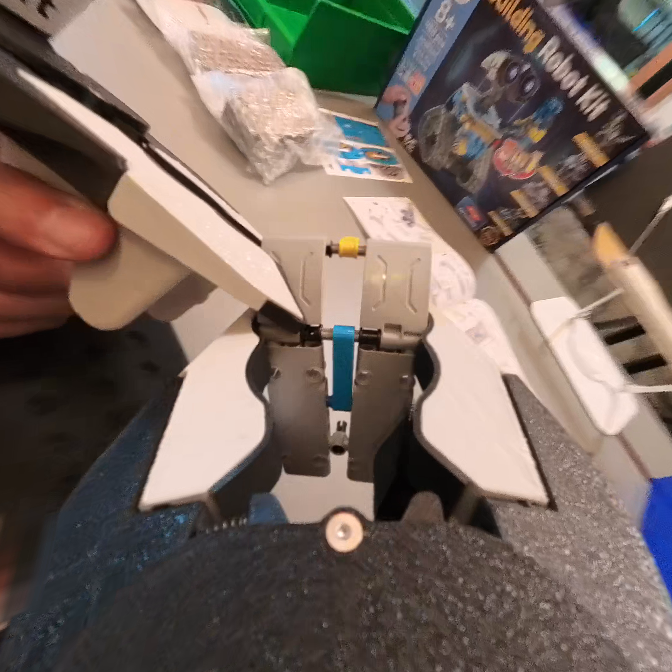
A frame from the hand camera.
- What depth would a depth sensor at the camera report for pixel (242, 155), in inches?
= 13.2
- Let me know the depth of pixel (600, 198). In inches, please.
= 15.9
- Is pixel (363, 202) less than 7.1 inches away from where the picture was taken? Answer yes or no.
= No.
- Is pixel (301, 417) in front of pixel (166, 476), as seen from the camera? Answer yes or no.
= No.
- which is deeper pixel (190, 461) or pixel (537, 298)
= pixel (537, 298)
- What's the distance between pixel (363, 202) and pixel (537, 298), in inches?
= 14.0
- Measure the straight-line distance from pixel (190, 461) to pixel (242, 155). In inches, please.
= 13.9
